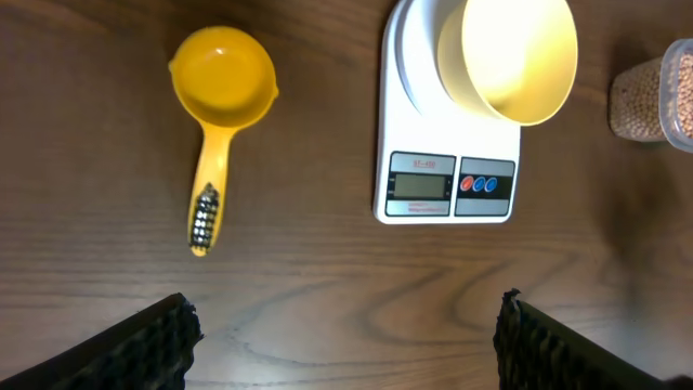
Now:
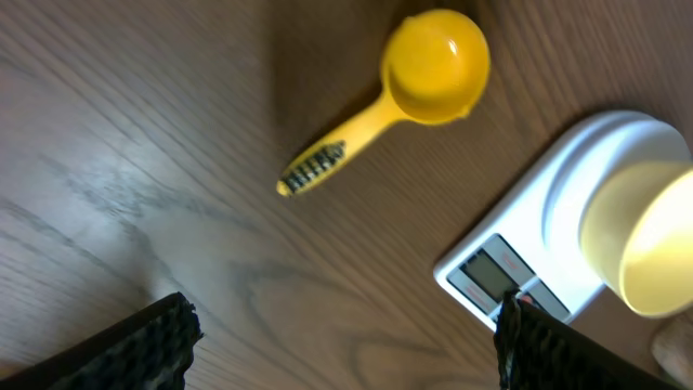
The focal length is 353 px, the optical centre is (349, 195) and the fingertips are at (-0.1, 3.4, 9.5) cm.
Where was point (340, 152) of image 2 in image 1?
[214, 192]
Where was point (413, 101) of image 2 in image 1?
[237, 113]
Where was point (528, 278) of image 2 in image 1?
[454, 163]
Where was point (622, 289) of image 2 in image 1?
[504, 117]
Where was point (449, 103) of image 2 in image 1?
[264, 92]
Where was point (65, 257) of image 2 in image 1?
out of view
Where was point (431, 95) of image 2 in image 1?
[249, 98]
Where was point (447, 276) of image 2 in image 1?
[386, 213]
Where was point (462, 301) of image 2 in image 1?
[418, 221]
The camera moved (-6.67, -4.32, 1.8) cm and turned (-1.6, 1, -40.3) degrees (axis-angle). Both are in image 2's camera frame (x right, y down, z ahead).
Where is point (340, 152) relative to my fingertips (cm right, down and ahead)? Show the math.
Match in image 1: (214, 192)
Lens distortion: small
With the camera's turn undone = (214, 192) rotated by (1.6, -1, 40.3) degrees = (245, 93)
Shift in x = 245 - 340 = -95 px
Pixels from centre = 245 - 349 = -104 px
Depth = (focal length × move right - pixels from centre × move ahead) / shift = (353 × (-6.67) - (-104) × 1.8) / (-95) = (-2354.51 - (-187.2)) / (-95) = -2167.31 / (-95) = 22.8 cm
Right of the camera = (x - centre x) × depth / focal length = (340 - 349) × 22.8 / 353 = -0.6 cm
Down from the camera = (y - centre y) × depth / focal length = (152 - 195) × 22.8 / 353 = -2.8 cm
Offset = (right, down, depth) - fingertips = (-0.6, -2.8, 22.8) - (-0.1, 3.4, 9.5) = (-0.5, -6.2, 13.3) cm
Between the fingers? no
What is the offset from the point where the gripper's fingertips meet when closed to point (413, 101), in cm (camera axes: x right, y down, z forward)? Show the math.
Match in image 1: (237, 113)
Lens distortion: small
With the camera's turn undone = (237, 113) rotated by (1.6, -1, 40.3) degrees = (314, 47)
Shift in x = 314 - 413 = -99 px
Pixels from centre = 314 - 349 = -35 px
Depth = (focal length × move right - pixels from centre × move ahead) / shift = (353 × (-6.67) - (-35) × 1.8) / (-99) = (-2354.51 - (-63)) / (-99) = -2291.51 / (-99) = 23.1 cm
Right of the camera = (x - centre x) × depth / focal length = (413 - 349) × 23.1 / 353 = 4.2 cm
Down from the camera = (y - centre y) × depth / focal length = (101 - 195) × 23.1 / 353 = -6.2 cm
Offset = (right, down, depth) - fingertips = (4.2, -6.2, 23.1) - (-0.1, 3.4, 9.5) = (4.3, -9.6, 13.6) cm
Between the fingers? no
